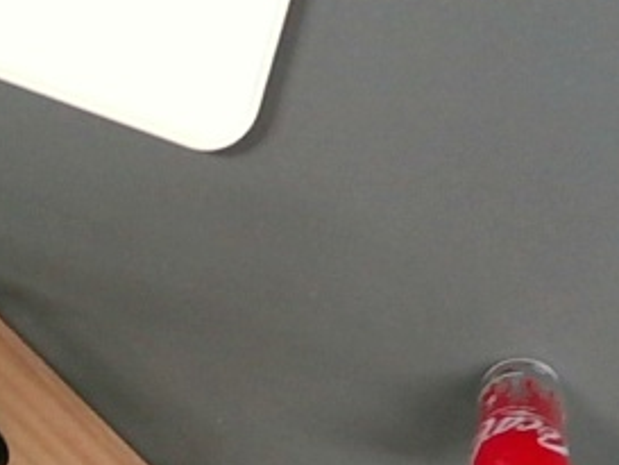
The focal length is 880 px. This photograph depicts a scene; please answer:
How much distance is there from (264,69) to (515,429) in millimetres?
256

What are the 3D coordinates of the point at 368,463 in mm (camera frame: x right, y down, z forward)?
(40, 157, 583)

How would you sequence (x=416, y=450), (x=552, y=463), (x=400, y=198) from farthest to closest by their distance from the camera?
(x=416, y=450)
(x=400, y=198)
(x=552, y=463)

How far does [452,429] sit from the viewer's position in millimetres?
565

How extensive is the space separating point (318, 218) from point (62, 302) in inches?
7.43

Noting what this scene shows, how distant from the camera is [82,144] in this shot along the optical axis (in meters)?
0.57

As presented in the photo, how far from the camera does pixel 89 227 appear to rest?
587mm

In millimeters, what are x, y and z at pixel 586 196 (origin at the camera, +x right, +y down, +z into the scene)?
(166, -22, 514)

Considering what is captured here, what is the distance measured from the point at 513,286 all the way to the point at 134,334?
25.4 centimetres

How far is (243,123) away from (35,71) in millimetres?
137

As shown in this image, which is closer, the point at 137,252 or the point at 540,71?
the point at 540,71

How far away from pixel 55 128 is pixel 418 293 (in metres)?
0.25

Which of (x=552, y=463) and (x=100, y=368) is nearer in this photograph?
(x=552, y=463)

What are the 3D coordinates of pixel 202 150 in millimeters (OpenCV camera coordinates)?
(-66, -50, 559)

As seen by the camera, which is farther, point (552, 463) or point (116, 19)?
point (116, 19)

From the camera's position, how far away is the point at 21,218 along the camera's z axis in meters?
0.60

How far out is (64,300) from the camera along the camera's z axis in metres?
0.60

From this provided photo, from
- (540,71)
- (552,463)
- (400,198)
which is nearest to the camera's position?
(552,463)

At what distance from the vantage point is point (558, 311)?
0.53 meters

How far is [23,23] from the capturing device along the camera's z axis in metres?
0.56

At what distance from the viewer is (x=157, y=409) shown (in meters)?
0.61

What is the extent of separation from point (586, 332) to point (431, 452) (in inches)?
5.14

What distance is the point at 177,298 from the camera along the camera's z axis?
585 mm
